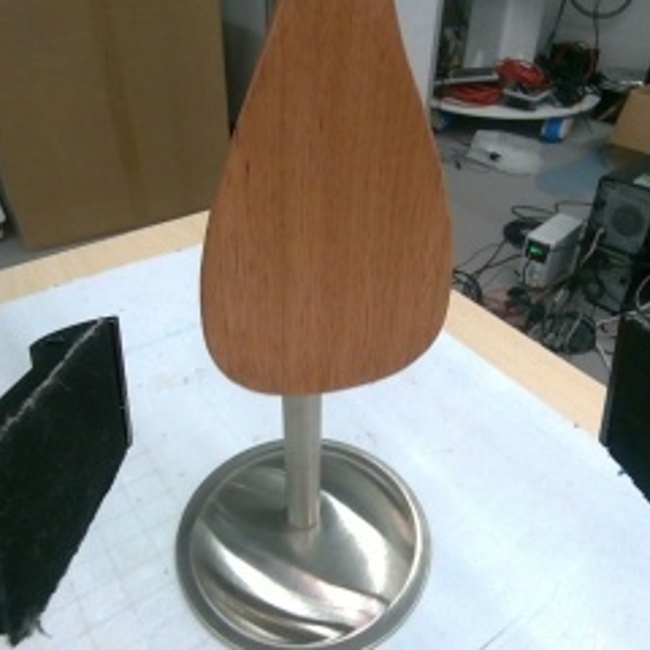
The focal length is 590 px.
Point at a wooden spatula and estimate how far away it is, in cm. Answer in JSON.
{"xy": [326, 280], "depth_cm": 17.0}
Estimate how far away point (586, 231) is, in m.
1.589
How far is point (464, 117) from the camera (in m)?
2.910
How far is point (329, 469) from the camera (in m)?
0.382
